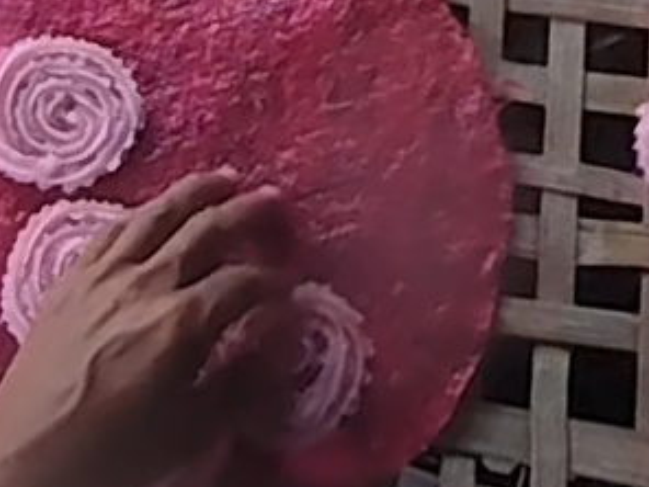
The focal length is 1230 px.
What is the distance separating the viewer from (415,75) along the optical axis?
1.865 ft

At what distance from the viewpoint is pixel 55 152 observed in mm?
557

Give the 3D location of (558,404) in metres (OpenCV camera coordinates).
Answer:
(0.098, 0.068, 0.543)

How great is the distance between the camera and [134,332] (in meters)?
0.464

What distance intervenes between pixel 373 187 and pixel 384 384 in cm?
8.8

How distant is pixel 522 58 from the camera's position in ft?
1.878

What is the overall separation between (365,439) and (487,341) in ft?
0.222

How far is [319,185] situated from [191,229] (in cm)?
8.0

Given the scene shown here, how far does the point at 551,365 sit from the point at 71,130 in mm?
238

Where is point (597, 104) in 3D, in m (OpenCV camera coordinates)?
(0.123, -0.064, 0.569)

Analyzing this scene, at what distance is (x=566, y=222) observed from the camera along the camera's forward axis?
56.1 centimetres

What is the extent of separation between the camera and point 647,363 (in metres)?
0.545

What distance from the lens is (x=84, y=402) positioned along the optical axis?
0.457 m

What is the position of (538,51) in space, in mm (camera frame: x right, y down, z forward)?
(98, -89, 574)

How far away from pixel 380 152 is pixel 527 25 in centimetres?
9.2

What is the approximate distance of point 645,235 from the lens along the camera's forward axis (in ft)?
1.828

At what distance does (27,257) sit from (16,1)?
126mm

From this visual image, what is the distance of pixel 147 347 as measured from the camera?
0.462 m
